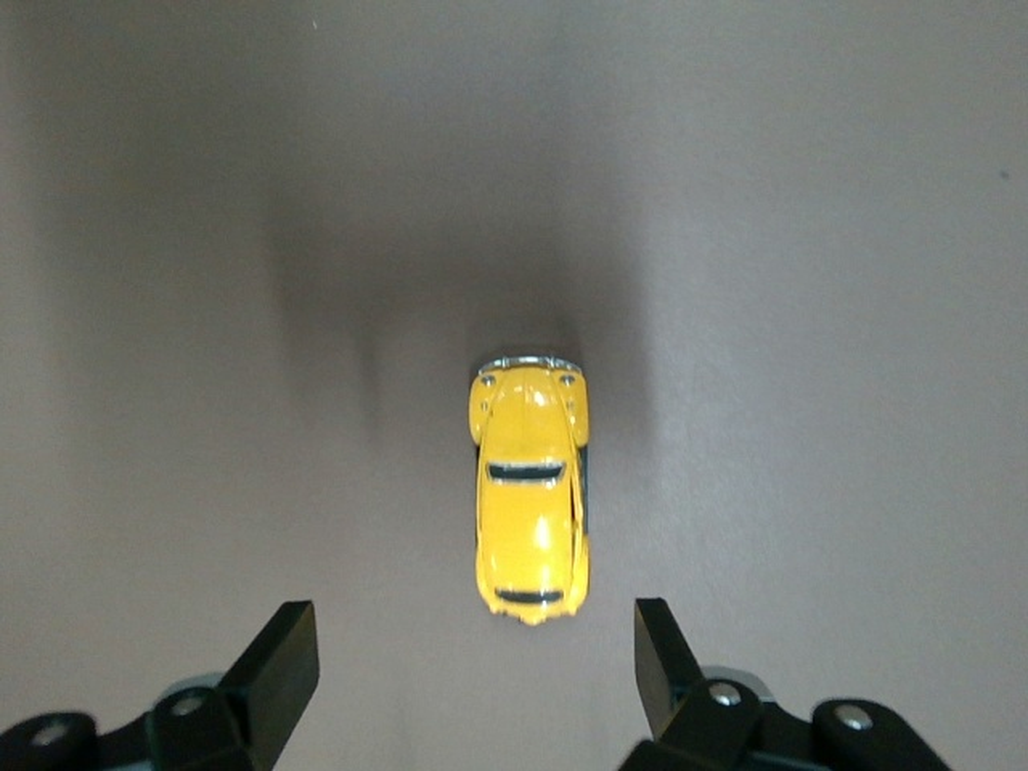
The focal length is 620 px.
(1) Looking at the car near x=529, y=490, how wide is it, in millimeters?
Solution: The car near x=529, y=490: about 40 mm.
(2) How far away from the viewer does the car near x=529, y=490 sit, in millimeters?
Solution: Depth: 221 mm.
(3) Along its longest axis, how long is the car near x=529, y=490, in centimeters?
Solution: I'd say 10.3 cm.
